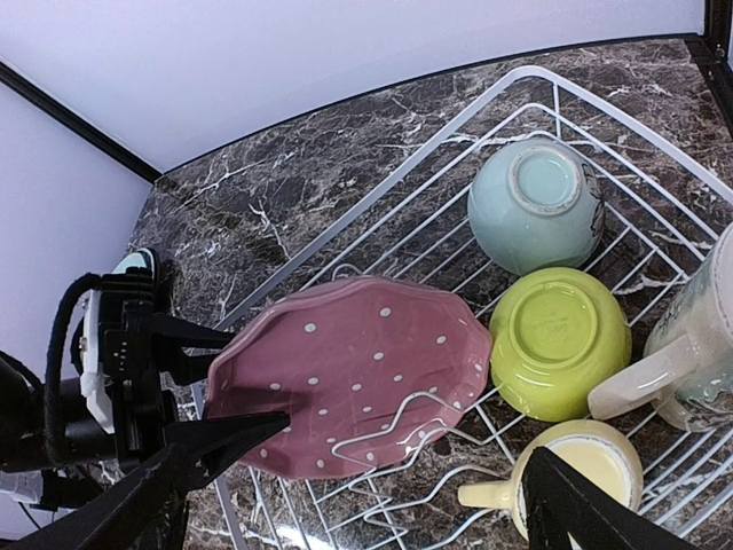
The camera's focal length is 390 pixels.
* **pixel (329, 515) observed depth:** 32 cm
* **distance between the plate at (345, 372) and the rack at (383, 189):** 27 cm
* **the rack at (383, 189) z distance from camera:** 45 cm
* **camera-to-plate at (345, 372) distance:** 23 cm
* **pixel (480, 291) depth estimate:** 34 cm
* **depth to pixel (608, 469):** 13 cm
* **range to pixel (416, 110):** 48 cm
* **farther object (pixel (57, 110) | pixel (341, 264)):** pixel (57, 110)
